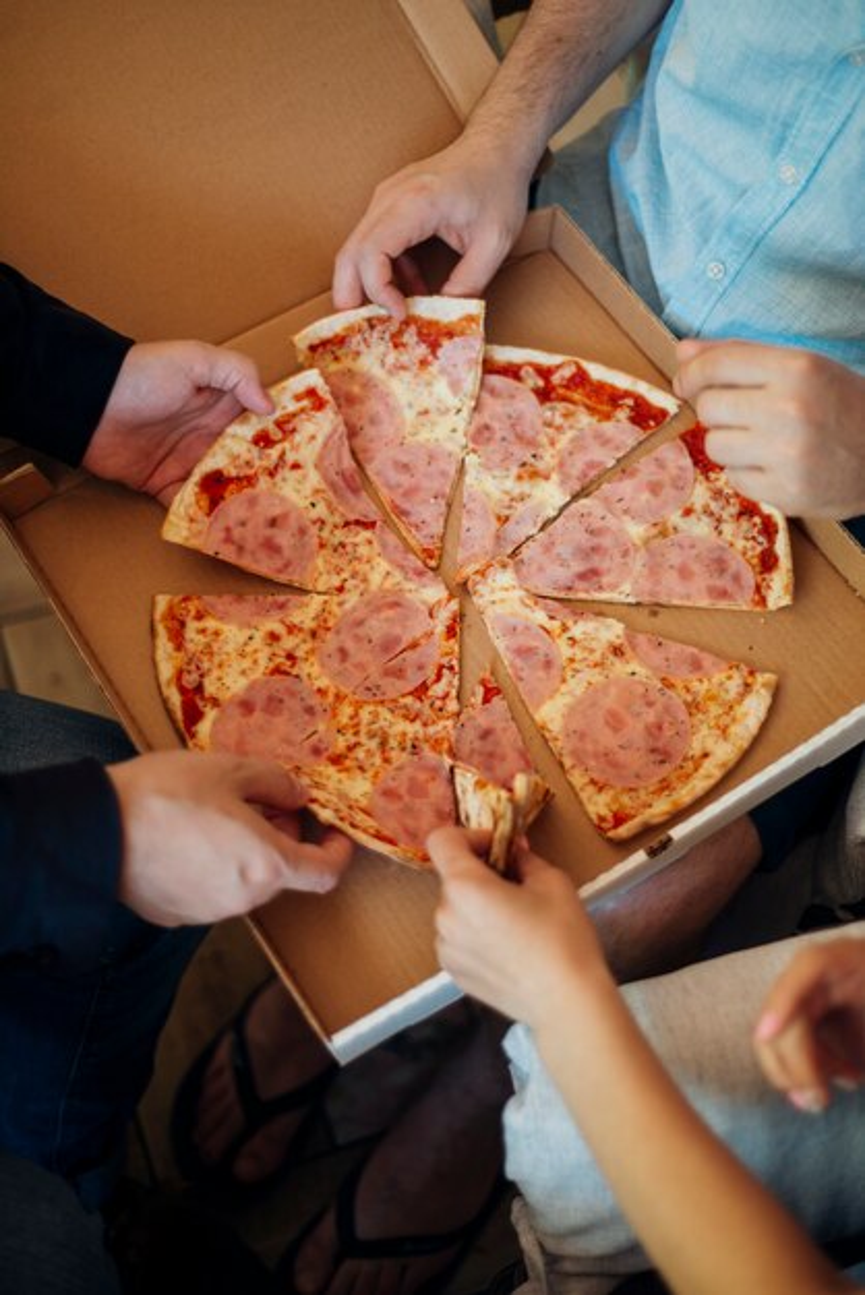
The pizza located at 402,621 measures 12.2 in across.
The z-distance from the camera to the pizza located at 402,621 is 31.0 in.
